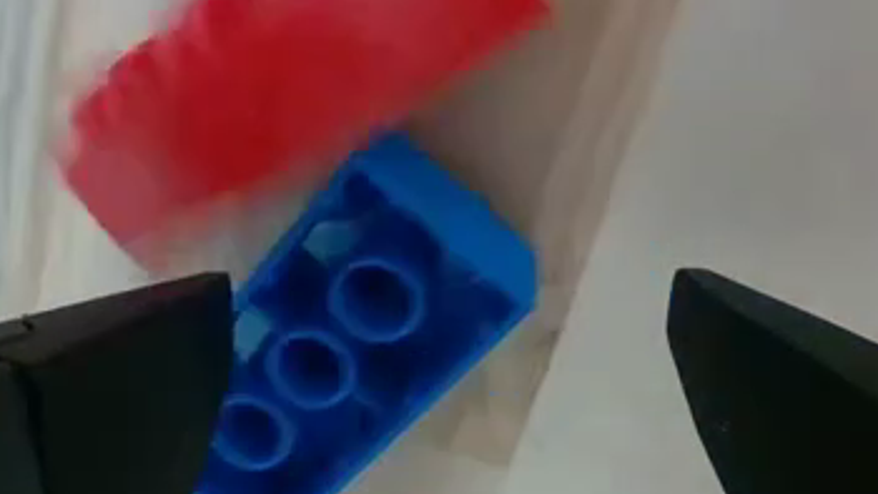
Find how much the red block at <307, 48> is above or below the end effector axis, per the wrist camera. In centimetres, please. -> 3.4 up
Find how much the blue block at <357, 339> is above or below the end effector axis, per the wrist camera. In centimetres, please. -> 1.0 down
